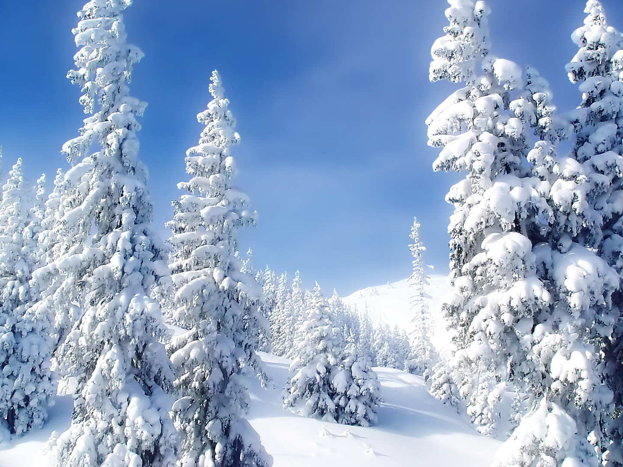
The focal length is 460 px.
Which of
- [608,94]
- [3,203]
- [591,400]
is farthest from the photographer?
[3,203]

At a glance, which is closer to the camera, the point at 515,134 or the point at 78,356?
the point at 515,134

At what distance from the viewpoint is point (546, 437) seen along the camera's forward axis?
36.0 feet

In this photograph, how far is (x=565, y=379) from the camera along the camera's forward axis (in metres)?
11.1

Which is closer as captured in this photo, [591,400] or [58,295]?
[591,400]

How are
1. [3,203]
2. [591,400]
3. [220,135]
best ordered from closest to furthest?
[591,400] < [220,135] < [3,203]

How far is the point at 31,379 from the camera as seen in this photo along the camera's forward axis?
2869cm

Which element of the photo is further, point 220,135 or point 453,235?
point 220,135

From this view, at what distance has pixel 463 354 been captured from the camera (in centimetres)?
1210

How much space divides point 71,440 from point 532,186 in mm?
15566

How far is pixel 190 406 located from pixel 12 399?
18.3 metres

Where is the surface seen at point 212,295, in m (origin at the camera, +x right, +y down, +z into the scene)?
(-3.69, 2.32, 16.89)

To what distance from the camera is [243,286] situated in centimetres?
1688

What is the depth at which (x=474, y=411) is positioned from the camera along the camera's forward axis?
41.5 feet

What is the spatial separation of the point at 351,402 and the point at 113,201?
2525 cm

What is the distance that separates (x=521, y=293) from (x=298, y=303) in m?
62.4

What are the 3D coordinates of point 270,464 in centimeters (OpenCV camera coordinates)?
(-159, 880, 1740)

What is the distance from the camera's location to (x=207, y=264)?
1753 cm

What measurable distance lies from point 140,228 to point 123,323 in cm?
320

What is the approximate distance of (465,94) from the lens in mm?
13218

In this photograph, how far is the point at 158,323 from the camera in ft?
47.4

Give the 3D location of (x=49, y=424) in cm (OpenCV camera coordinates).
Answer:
(-1742, 1273, 2985)

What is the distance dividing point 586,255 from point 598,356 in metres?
2.95
